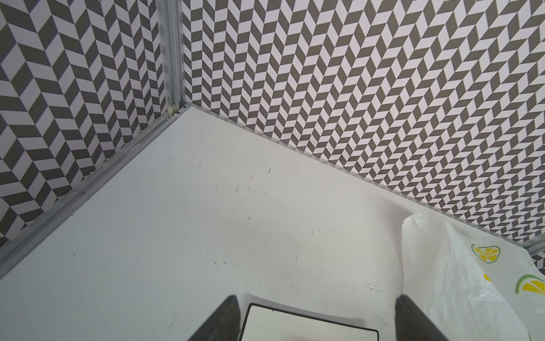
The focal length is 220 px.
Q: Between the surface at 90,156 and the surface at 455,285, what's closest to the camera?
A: surface at 455,285
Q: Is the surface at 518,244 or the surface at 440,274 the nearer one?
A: surface at 440,274
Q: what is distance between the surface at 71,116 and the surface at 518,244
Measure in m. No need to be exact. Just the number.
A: 1.19
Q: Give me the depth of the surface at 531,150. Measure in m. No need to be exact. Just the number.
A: 0.44
